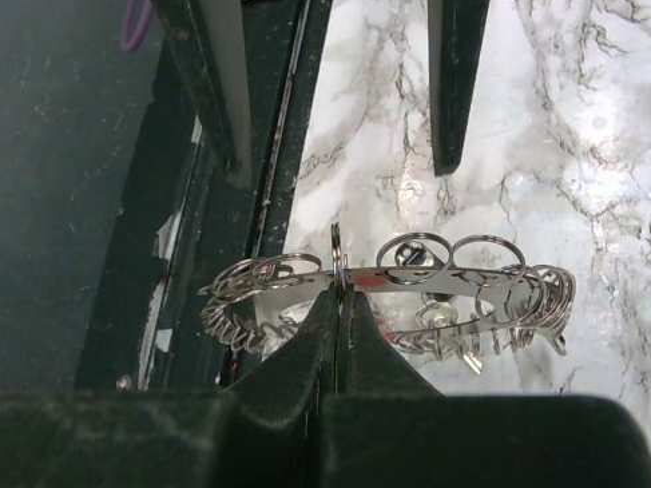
sensor-to-spot at column 83, row 225 distance (millimetres): 450
closer to viewer the spot at column 451, row 476 vs the spot at column 618, row 371: spot at column 451, row 476
the spot at column 517, row 350 depth from viewpoint (millimetres): 301
nearest to cam (the spot at column 28, row 75|the spot at column 595, row 284): spot at column 595, row 284
